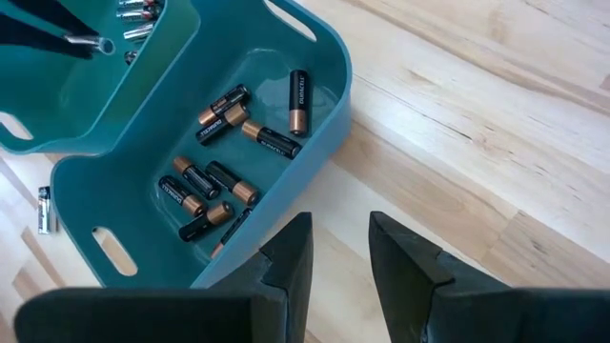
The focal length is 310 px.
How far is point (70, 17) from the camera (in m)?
0.244
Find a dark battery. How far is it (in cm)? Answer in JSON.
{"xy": [257, 132], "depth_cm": 24.3}
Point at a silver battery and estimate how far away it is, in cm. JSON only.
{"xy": [136, 34], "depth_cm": 30.5}
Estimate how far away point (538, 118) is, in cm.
19.7
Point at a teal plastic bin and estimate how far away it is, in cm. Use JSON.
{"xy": [246, 49], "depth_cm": 26.4}
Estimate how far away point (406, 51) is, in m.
0.229
